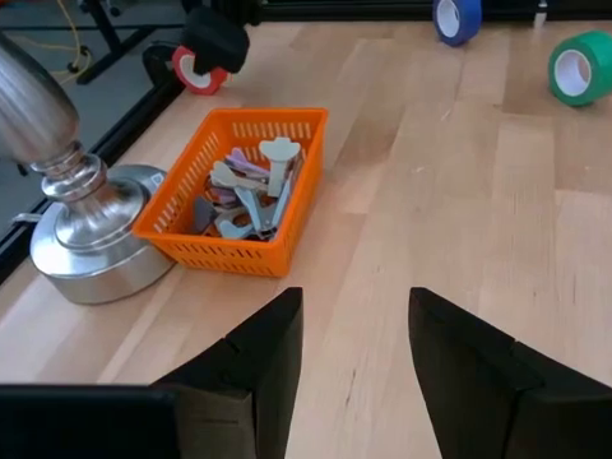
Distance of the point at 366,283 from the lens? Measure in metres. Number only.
0.299
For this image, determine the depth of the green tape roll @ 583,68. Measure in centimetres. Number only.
36.5
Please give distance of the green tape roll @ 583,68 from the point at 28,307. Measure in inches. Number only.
20.5
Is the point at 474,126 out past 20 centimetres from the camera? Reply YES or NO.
YES.
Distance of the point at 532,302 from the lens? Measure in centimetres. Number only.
26.8
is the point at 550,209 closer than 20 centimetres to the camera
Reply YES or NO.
NO.
